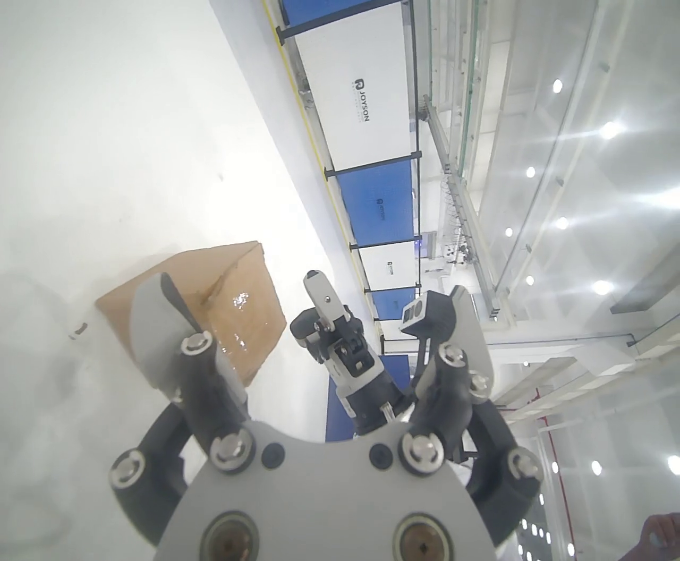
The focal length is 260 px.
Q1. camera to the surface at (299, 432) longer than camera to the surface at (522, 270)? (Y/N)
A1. N

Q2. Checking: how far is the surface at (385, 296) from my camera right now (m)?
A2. 5.30

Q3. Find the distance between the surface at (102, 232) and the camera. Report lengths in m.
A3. 0.16

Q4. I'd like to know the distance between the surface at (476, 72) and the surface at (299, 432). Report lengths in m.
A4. 5.97

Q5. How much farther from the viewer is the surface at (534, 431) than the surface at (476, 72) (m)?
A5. 2.09

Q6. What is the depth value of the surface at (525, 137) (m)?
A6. 4.37

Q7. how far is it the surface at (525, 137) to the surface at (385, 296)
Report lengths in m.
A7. 3.87

